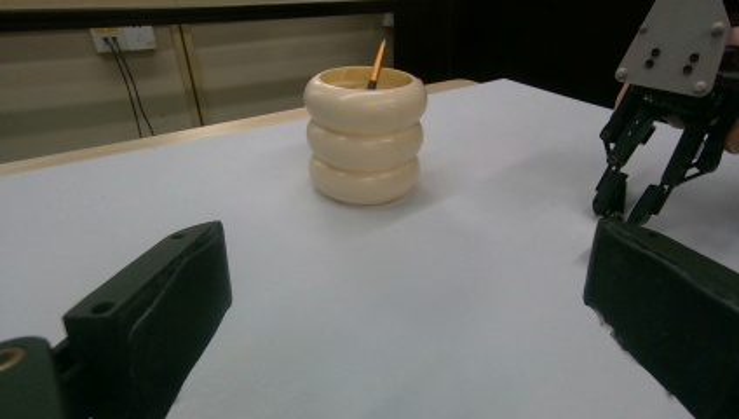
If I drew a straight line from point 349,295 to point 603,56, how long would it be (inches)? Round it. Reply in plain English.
Roughly 43in.
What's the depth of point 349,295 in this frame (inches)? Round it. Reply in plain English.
I'd estimate 10in.
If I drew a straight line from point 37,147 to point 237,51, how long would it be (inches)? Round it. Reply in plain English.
The distance is about 29in.
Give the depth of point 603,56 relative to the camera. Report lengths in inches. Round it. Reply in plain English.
Point 603,56 sits about 40in away.
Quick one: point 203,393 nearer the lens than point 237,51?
yes
